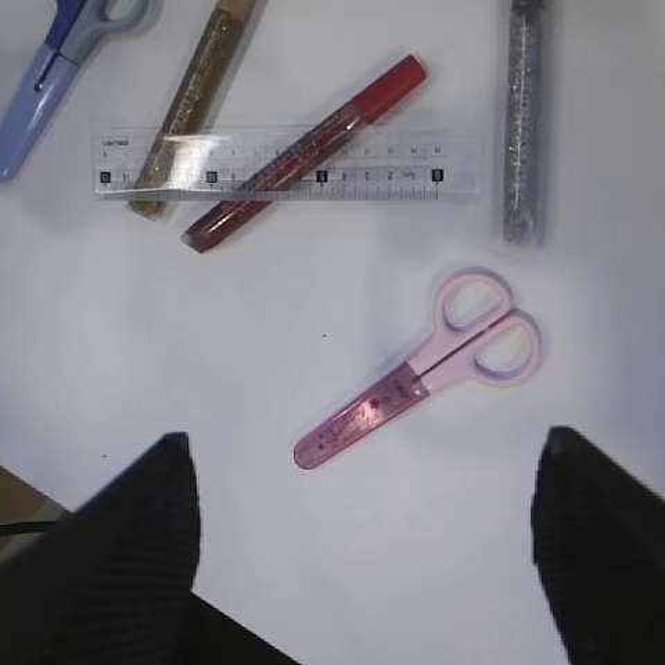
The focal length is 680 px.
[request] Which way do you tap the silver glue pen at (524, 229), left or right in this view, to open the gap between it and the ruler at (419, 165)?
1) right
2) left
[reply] 1
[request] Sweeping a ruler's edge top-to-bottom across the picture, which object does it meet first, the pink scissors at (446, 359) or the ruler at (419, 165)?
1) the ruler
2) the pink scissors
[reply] 1
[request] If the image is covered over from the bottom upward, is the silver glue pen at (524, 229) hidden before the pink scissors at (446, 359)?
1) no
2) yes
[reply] 1
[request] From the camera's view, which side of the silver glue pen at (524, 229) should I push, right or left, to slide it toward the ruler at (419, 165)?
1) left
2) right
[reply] 2
